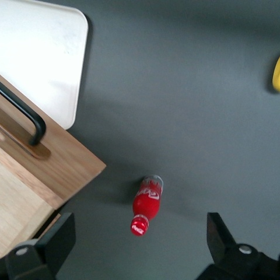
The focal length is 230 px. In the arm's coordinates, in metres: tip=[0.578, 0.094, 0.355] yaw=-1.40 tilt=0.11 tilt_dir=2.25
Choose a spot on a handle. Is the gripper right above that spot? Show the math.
Handle: at (4, 93)
Spot straight below the gripper: (165, 133)
Gap right in the picture ≈ -0.161 m
Gap up in the picture ≈ 0.090 m
Picture right, in the arm's axes = (cos(yaw), sin(yaw)) = (cos(-1.40), sin(-1.40)) = (0.170, -0.985)
Picture up, in the arm's axes = (-sin(yaw), cos(yaw)) = (0.985, 0.170)
Move = gap right × picture right + gap up × picture up = -0.161 × (0.170, -0.985) + 0.090 × (0.985, 0.170) = (0.061, 0.174) m
Goal = tip + move = (0.578, 0.094) + (0.061, 0.174) = (0.639, 0.268) m
Distance to move = √(0.061² + 0.174²) = 0.184 m
Lined up (within 0.02 m)? 0.184 ≥ 0.02, so no
